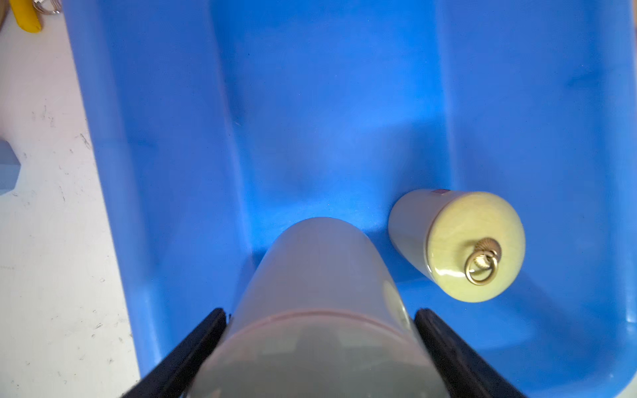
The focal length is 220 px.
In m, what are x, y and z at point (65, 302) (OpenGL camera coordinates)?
(-0.269, -0.106, -0.236)

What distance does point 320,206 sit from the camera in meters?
0.247

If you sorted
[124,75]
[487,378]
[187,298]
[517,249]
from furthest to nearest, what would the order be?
[517,249] → [187,298] → [124,75] → [487,378]

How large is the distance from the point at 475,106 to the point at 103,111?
29.1 cm

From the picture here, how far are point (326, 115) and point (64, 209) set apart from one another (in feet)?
0.942

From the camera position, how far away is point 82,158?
0.227 metres

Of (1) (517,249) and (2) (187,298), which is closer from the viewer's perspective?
(2) (187,298)

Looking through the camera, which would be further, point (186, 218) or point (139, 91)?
point (186, 218)

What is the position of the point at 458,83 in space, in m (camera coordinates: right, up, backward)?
(0.149, 0.113, -0.239)

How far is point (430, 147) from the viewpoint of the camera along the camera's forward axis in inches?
9.88

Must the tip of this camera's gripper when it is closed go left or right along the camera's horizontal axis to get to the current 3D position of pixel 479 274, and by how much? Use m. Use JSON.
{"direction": "right", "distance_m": 0.116}

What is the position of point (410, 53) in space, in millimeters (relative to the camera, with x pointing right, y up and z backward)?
(99, 146, -243)

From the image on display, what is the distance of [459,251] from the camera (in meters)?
0.161

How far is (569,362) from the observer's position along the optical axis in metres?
0.156

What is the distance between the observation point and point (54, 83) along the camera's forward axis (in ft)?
0.725

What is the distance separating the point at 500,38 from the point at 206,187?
275 mm

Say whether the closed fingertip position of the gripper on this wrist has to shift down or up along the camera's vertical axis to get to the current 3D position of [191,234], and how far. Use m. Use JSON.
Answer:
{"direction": "up", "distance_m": 0.025}

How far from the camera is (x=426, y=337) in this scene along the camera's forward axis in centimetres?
8.3

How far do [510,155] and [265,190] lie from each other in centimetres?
23.2

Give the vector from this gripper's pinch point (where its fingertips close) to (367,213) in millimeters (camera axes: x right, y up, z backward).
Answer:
(53, 32, -155)

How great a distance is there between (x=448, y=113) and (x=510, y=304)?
0.188 metres

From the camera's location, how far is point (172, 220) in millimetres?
139

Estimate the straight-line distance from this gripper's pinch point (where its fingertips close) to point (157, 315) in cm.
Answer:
9.2

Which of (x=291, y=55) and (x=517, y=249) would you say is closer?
(x=517, y=249)

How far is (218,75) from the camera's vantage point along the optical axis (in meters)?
0.227

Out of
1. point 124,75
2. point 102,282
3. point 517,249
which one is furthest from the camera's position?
point 102,282

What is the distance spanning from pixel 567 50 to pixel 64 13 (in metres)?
0.295
